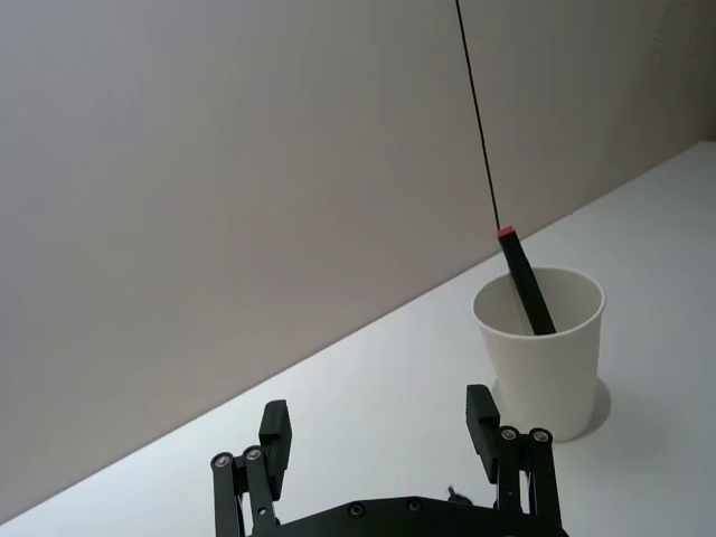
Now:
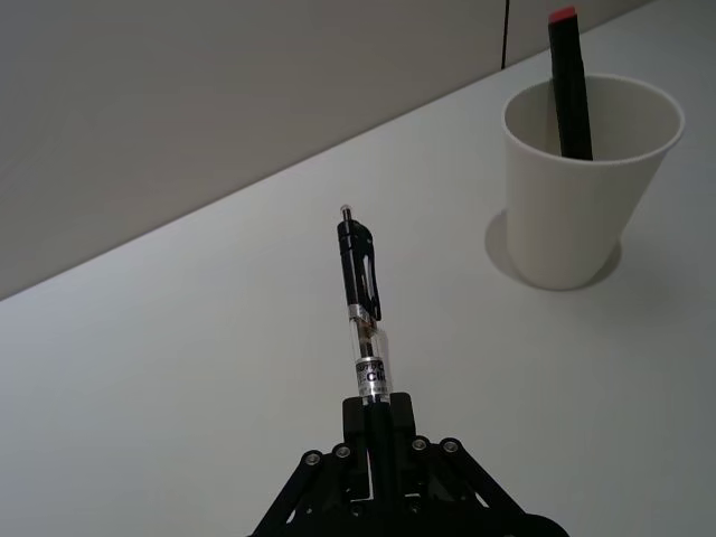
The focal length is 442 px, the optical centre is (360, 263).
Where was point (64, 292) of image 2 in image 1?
[145, 468]
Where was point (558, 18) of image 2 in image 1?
[503, 233]
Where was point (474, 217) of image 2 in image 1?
[482, 381]
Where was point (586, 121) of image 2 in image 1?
[541, 301]
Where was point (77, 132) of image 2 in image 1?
[169, 337]
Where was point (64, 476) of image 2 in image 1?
out of view
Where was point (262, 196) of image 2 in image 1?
[306, 375]
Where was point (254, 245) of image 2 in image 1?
[299, 418]
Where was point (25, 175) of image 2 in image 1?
[129, 372]
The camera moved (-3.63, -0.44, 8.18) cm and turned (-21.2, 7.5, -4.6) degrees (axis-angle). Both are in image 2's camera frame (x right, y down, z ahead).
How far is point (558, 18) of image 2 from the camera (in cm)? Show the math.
Match in image 1: (503, 233)
Lens distortion: small
Without the rotation = (503, 233) rotated by (21.2, -7.5, 4.6) degrees = (460, 71)
Shift in x = 460 - 558 = -98 px
Pixels from centre = 460 - 360 = 100 px
Depth = (focal length · move right - pixels from centre · move ahead) / shift = (442 · (-3.63) - 100 · 8.18) / (-98) = (-1604.46 - 818) / (-98) = -2422.46 / (-98) = 24.7 cm
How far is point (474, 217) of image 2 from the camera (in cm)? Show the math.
Match in image 1: (482, 381)
Lens distortion: small
Without the rotation = (482, 381) rotated by (21.2, -7.5, 4.6) degrees = (415, 220)
Shift in x = 415 - 474 = -59 px
Pixels from centre = 415 - 360 = 55 px
Depth = (focal length · move right - pixels from centre · move ahead) / shift = (442 · (-3.63) - 55 · 8.18) / (-59) = (-1604.46 - 449.9) / (-59) = -2054.36 / (-59) = 34.8 cm
